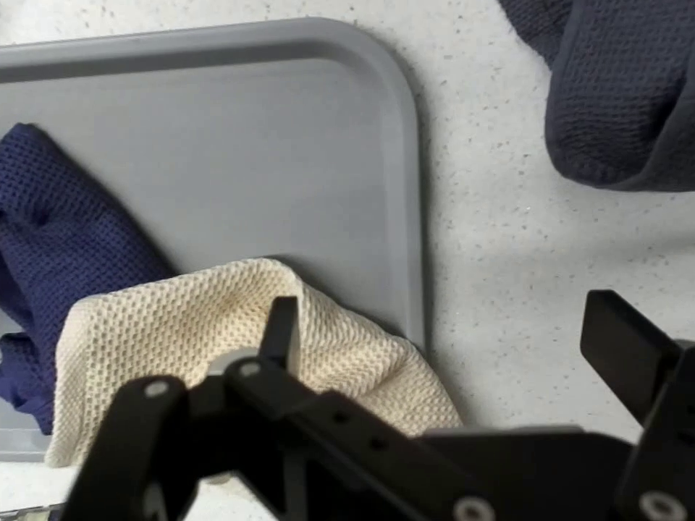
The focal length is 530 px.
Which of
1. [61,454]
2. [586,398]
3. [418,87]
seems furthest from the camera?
[586,398]

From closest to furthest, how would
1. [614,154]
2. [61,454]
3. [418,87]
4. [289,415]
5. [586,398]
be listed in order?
[289,415] → [614,154] → [418,87] → [61,454] → [586,398]

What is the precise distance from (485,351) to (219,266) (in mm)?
186

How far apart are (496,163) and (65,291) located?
267 mm

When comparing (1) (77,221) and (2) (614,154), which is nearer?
(2) (614,154)

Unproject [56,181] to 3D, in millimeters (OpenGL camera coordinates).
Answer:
(-172, 47, -311)

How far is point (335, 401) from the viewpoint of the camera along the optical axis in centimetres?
9.5

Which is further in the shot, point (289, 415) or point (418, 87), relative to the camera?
point (418, 87)

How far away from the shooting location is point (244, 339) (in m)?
0.337

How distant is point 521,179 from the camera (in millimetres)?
311

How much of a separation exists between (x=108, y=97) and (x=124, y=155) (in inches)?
1.36

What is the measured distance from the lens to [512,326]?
352 mm

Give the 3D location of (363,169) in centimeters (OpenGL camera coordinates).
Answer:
(0.9, 5.4, -31.4)

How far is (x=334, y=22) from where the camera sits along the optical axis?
0.886ft

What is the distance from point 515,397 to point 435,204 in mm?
155

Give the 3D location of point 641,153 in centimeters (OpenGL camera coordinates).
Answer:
(14.5, 5.3, -26.3)

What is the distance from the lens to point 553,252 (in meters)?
0.328

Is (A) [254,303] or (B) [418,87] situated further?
(A) [254,303]

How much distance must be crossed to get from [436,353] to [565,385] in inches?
3.61

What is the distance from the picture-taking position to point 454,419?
1.156 feet

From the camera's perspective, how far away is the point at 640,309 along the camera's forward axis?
1.111 feet

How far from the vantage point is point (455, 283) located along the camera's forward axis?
1.124ft

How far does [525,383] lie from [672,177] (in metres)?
0.175
